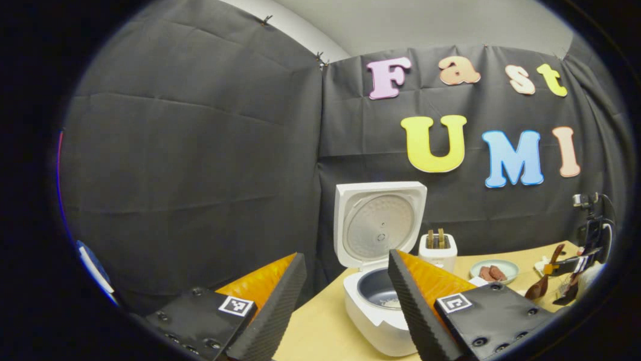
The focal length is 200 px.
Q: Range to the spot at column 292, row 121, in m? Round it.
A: approx. 1.05 metres
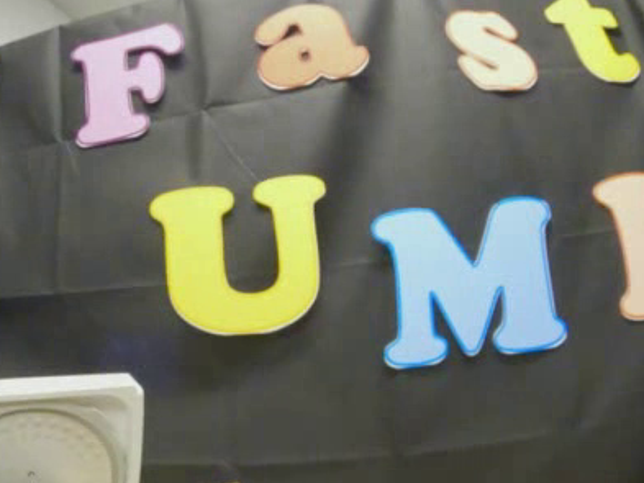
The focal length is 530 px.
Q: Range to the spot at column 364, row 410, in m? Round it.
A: approx. 0.93 metres
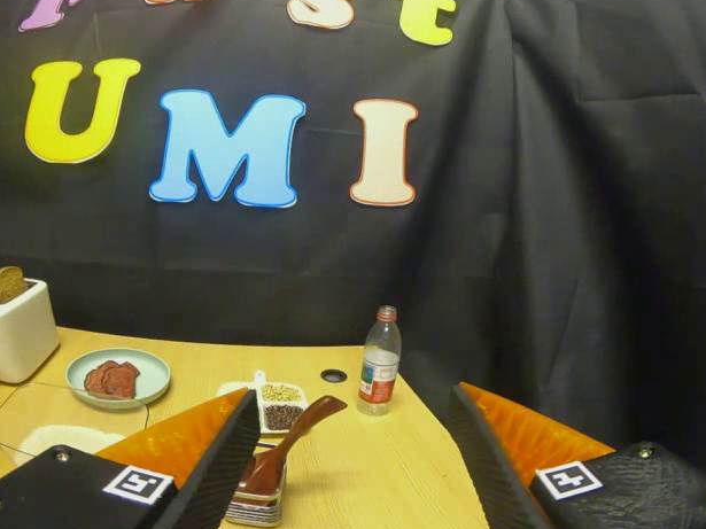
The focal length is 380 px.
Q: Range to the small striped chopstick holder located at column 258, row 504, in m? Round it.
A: approx. 0.29 metres
